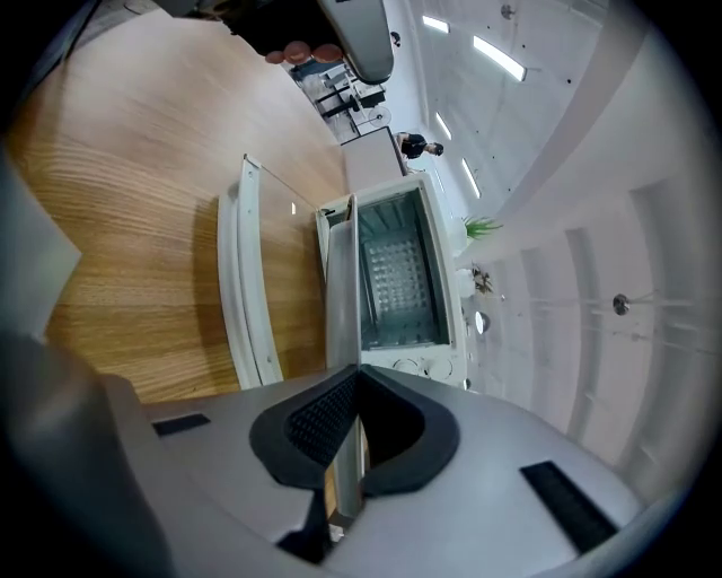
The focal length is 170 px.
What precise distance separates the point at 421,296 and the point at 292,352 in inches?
16.39

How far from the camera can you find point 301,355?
0.887 feet

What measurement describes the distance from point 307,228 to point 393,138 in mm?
653

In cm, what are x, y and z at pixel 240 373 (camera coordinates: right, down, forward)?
(-13.8, 10.2, 15.8)

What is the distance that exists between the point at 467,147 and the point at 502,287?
4.08 meters

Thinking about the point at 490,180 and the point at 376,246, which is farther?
the point at 490,180

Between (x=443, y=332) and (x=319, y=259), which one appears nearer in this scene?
(x=443, y=332)

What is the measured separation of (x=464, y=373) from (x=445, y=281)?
177 mm

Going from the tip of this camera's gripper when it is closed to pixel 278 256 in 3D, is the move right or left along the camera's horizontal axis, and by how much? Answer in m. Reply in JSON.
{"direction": "left", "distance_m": 0.129}

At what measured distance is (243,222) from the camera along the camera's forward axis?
6.04 inches

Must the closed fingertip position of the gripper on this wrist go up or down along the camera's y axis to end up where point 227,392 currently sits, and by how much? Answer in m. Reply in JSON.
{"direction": "down", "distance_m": 0.068}

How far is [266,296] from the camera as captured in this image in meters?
0.23

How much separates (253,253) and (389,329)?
41.8cm

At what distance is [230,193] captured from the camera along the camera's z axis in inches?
7.10

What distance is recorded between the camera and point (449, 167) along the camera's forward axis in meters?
4.30

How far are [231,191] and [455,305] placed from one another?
0.39 m

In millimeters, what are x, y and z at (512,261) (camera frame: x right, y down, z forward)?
(3642, -535, 3315)

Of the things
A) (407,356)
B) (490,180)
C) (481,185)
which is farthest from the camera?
(481,185)

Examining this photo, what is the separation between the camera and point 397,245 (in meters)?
0.55

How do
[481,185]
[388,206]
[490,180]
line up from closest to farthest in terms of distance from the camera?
[388,206], [490,180], [481,185]

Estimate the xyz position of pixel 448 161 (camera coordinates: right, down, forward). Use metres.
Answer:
(2.677, -3.756, 4.290)

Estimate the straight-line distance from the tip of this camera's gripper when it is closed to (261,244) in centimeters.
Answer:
21.8

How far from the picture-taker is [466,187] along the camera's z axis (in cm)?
418.0

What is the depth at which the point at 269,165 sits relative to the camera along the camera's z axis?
25.6cm

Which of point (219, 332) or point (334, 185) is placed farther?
point (334, 185)

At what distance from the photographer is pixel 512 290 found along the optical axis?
11.358ft

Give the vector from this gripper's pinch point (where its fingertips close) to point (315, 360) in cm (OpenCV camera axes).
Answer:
(-8.0, 9.2, 19.2)
